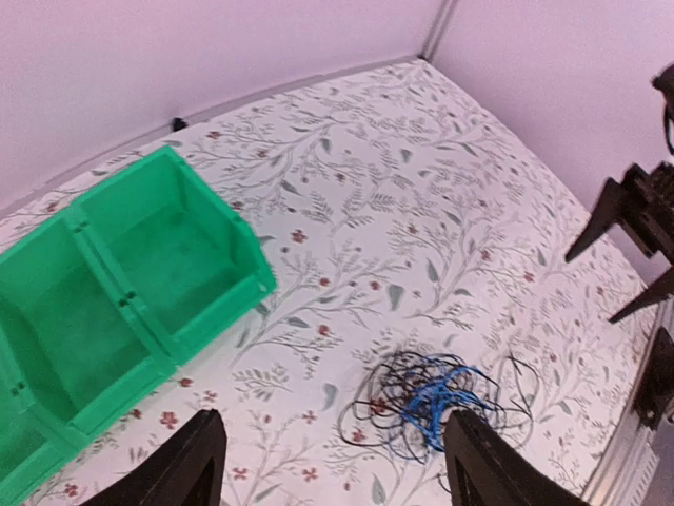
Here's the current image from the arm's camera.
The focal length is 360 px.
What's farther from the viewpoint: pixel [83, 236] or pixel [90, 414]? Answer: pixel [83, 236]
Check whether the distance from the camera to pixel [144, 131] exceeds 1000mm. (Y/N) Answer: N
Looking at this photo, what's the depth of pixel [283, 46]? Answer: around 495mm
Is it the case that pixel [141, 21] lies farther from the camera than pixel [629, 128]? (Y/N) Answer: N
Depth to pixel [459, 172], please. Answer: around 515mm
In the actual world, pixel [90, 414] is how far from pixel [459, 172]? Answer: around 547mm
